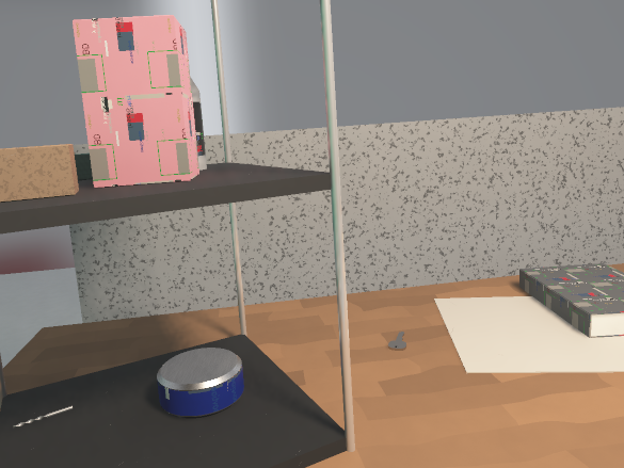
Please determine how far apart the can at (201, 383) and the box at (17, 174) are. -> roughly 248 millimetres
how far point (376, 306) from the book at (608, 301) -> roughly 307 millimetres
How far apart, point to point, are point (137, 61) and point (116, 150)? -> roughly 73 millimetres
